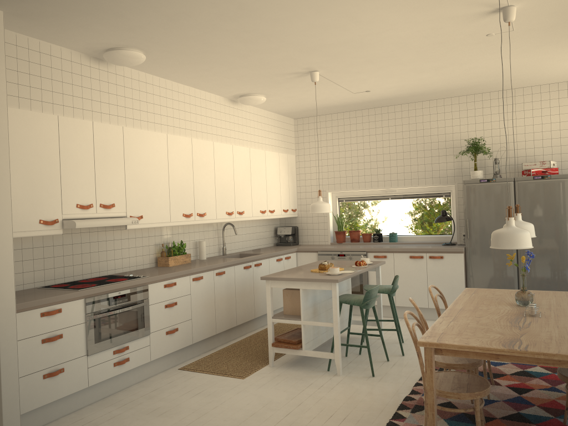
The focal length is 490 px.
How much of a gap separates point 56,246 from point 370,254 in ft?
12.8

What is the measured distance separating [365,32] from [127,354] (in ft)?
11.0

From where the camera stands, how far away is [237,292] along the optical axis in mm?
5734

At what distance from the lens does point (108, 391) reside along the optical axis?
4097 millimetres

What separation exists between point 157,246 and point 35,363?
2068 millimetres

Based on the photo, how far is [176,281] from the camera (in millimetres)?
4806

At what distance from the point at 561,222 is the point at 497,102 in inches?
68.5

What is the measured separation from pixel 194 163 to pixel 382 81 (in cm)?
232

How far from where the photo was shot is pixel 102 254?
4713mm

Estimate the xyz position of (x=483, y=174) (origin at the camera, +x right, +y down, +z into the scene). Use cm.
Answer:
(248, -43, 611)

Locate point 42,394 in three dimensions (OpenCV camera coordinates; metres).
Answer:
(-1.72, 1.32, 3.50)

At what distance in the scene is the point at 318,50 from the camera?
4379 mm

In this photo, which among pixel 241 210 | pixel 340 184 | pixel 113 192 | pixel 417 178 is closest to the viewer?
pixel 113 192

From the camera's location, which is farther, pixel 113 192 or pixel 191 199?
pixel 191 199

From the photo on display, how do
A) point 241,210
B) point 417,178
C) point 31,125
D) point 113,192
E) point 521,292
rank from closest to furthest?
point 521,292, point 31,125, point 113,192, point 241,210, point 417,178

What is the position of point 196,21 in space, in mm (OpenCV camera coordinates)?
(-642, -1377, 3614)

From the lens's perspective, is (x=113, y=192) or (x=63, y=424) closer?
(x=63, y=424)

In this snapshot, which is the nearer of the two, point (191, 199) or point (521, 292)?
point (521, 292)

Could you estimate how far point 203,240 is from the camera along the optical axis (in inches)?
241

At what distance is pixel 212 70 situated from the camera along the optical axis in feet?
16.0

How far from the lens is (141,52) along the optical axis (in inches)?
166

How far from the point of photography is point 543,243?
5.64 meters

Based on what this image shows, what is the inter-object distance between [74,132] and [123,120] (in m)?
0.58
